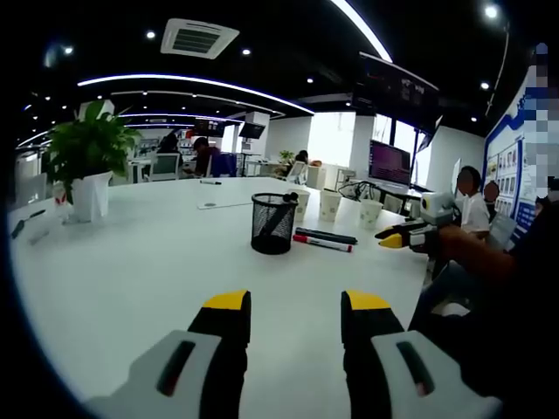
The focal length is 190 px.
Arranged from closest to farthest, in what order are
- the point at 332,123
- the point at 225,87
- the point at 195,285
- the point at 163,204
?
the point at 195,285
the point at 163,204
the point at 225,87
the point at 332,123

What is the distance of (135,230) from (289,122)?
591.9 centimetres

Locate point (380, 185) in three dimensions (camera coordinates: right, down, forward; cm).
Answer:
(45.5, -13.6, 86.7)

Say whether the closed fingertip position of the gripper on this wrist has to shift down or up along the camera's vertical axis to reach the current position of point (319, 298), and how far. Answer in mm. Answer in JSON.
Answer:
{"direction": "down", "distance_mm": 71}

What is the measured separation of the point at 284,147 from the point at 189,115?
358.4cm

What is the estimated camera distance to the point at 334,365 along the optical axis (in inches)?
5.22

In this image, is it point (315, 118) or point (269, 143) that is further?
point (269, 143)

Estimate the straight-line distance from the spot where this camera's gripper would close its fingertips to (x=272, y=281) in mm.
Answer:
149

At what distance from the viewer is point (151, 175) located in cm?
199.9

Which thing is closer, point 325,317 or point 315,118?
point 325,317

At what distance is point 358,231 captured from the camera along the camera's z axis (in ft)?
1.67

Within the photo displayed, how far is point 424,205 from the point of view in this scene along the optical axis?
0.33 metres

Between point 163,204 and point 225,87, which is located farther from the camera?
point 225,87

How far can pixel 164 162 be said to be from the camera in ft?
6.87

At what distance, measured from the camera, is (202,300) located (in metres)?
0.20

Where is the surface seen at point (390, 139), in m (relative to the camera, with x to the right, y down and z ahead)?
(0.623, -0.458, 0.980)

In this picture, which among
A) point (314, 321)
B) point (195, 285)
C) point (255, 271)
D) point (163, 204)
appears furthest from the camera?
point (163, 204)

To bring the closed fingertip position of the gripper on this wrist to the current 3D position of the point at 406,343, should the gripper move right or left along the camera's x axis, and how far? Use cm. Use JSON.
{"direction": "right", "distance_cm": 4.9}

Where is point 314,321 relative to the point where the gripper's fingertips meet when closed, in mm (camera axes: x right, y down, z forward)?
(30, 82, 69)

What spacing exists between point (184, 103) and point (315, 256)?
6.76 m

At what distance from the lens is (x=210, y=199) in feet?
2.10

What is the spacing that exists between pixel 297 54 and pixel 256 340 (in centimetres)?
370.0

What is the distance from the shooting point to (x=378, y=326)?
0.07 metres

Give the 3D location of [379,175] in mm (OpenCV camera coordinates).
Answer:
(488, -206, 935)

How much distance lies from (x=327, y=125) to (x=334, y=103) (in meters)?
0.76

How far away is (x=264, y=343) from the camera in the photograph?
155 millimetres

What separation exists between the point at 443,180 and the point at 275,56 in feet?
14.55
